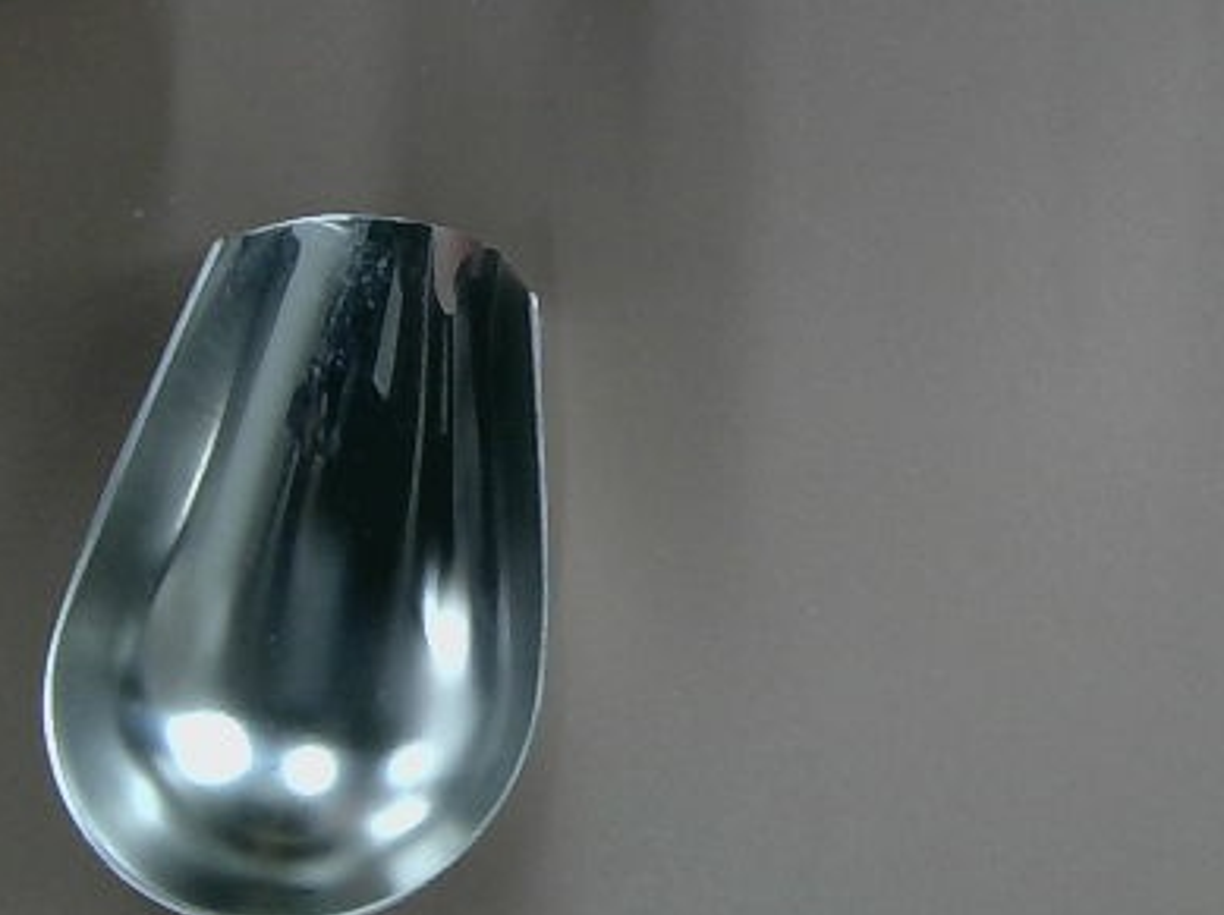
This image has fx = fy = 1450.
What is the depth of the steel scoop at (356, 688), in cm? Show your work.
Real size ≈ 9.8 cm
Edge pixels: (71, 584), (529, 751)
Apparent size = √((529 − 71)² + (751 − 584)²) = 487 px
Depth = focal length × real size ÷ apparent size = 1450 × 9.8 ÷ 487 = 29.2 cm
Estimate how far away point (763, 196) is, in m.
0.336
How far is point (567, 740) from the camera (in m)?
0.335
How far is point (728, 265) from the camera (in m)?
0.336
